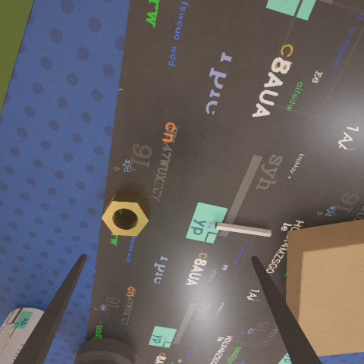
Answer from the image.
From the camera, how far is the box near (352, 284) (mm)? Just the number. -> 242
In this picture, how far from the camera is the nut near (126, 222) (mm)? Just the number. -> 225
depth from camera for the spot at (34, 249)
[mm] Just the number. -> 248
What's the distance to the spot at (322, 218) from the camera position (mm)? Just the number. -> 244
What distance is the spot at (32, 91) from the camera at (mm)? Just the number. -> 176
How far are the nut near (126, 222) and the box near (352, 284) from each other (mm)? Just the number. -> 241
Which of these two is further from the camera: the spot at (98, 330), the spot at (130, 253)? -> spot at (98, 330)
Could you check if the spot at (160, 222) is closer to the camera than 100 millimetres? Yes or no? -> No.
